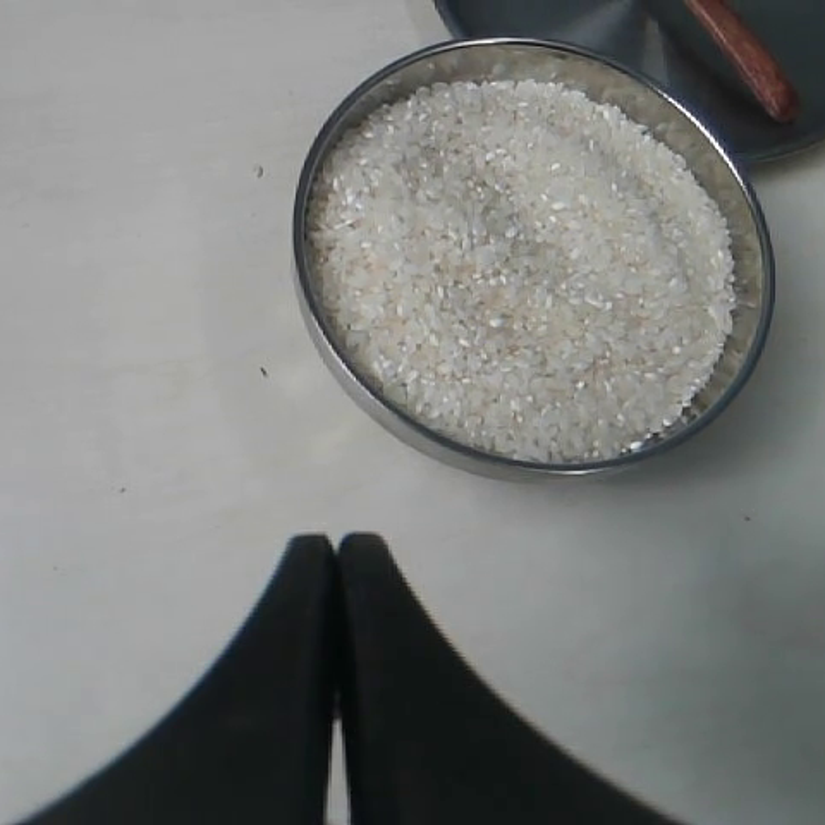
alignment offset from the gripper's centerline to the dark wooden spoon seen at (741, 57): right 16.1cm, up 7.0cm
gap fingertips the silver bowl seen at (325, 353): 11.7cm
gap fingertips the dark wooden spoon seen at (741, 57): 31.0cm
